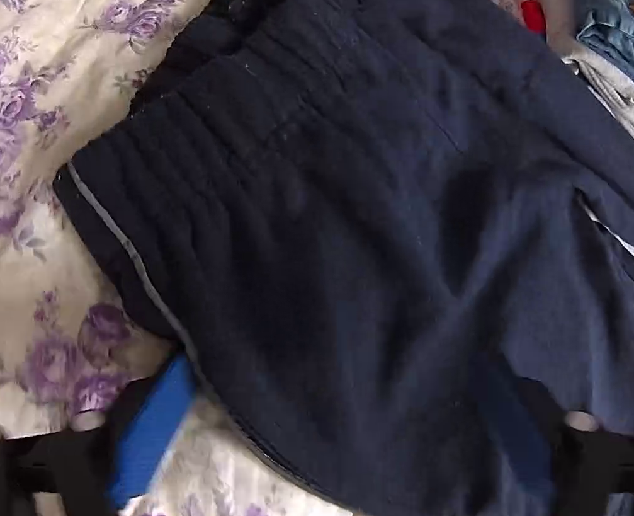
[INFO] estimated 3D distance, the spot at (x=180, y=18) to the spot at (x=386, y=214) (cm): 13.8
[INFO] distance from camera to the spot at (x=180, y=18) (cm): 15.5
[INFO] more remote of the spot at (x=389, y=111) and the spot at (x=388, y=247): spot at (x=389, y=111)
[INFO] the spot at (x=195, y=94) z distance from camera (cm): 12.3
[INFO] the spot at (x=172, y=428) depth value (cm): 8.7
